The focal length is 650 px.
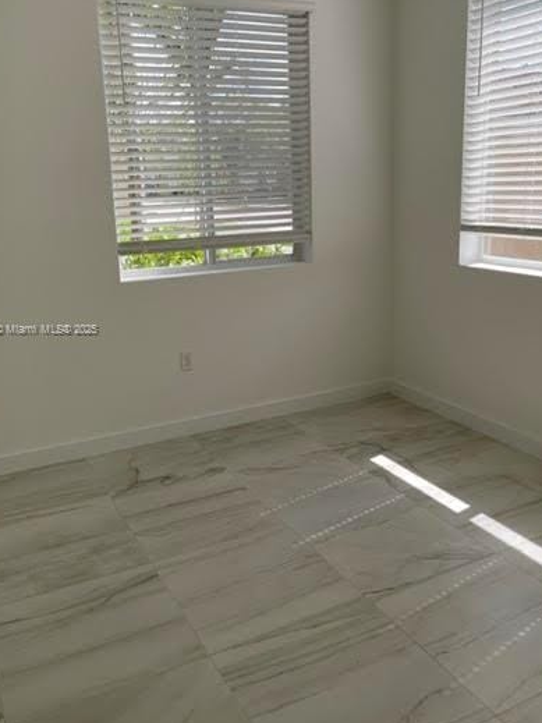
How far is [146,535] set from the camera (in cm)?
270

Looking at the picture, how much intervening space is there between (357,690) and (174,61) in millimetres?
2871

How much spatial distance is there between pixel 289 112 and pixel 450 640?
2.76 m

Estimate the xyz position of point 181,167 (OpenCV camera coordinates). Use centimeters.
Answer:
(-47, -101, 338)

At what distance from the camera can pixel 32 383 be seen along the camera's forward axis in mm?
3272

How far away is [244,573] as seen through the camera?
7.99 ft

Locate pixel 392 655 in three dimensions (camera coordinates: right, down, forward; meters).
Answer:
(0.37, 0.88, 2.01)

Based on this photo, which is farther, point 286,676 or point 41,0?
point 41,0

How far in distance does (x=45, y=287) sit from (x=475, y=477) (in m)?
2.27

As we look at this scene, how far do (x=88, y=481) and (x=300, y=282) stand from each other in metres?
1.63

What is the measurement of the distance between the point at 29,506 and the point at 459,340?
239cm

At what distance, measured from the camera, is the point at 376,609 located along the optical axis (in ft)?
7.30

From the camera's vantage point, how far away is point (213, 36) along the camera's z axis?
329 centimetres

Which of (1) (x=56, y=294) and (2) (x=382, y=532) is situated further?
(1) (x=56, y=294)

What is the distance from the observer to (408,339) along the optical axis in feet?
13.5

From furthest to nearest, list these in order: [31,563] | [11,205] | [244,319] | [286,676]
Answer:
[244,319], [11,205], [31,563], [286,676]

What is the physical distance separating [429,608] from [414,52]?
117 inches

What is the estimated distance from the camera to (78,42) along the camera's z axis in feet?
9.88

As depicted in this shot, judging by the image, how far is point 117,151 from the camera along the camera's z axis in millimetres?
3223

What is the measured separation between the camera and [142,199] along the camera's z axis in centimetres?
332

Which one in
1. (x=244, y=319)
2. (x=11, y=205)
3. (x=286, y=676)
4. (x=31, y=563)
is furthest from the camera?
(x=244, y=319)

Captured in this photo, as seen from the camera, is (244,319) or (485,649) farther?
(244,319)

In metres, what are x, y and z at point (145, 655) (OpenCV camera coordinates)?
(-0.38, 0.90, 2.05)
